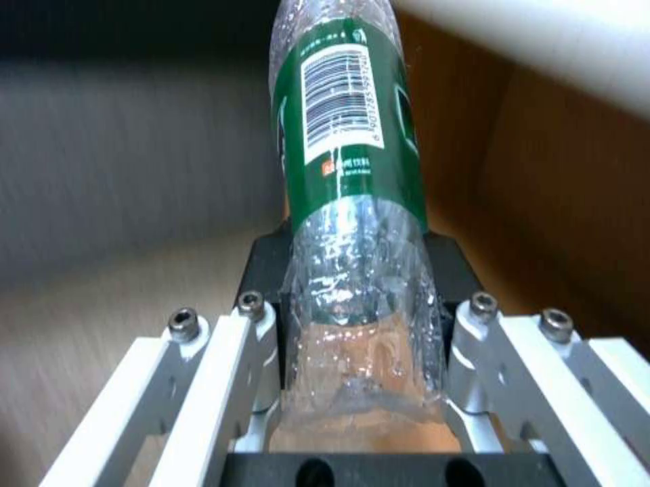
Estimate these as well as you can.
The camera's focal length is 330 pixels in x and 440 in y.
- Are the camera and the spot at pixel [66, 232] less than 20 centimeters apart? Format: JSON
- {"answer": false}
- Are the camera and the spot at pixel [143, 80] less than 47 centimeters apart? Format: JSON
- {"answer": true}
- Are the camera and the spot at pixel [141, 180] less than 70 centimeters apart? Format: JSON
- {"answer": true}
- Are the camera and the spot at pixel [149, 122] less than 47 centimeters apart? Format: JSON
- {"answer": true}
- Are the camera and the spot at pixel [250, 122] less than 57 centimeters apart? Format: JSON
- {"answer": true}
- Are the camera and the spot at pixel [627, 22] less than 6 centimeters apart? Format: JSON
- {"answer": false}
- Estimate depth: the spot at pixel [170, 124]. Answer in centimeters. Round it. Format: JSON
- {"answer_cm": 35}
